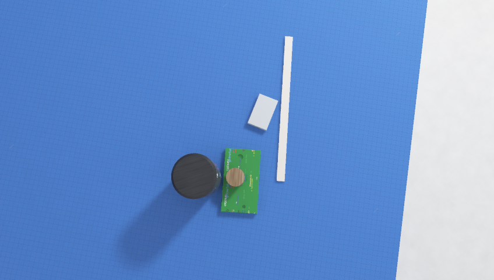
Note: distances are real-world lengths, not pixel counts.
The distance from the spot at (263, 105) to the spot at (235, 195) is 17.9 cm.
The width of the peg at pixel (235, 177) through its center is 3.4 cm.
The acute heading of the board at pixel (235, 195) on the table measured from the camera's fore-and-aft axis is 3°.
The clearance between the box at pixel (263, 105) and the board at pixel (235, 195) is 4.0 cm.
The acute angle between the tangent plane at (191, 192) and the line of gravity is 90°.
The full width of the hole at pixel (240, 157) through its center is 1.1 cm.
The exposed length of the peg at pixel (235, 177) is 2.5 cm.
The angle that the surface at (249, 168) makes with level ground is 0°.
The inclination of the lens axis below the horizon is 82°.
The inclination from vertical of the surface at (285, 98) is 89°.
